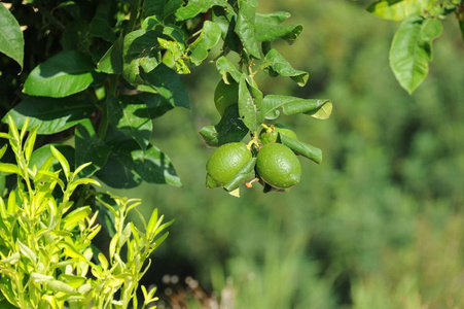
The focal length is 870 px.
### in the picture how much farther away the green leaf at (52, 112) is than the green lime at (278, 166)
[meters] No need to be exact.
0.18 m

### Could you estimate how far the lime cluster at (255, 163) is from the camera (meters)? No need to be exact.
0.96 m

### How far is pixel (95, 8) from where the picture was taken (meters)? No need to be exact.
1.20 m

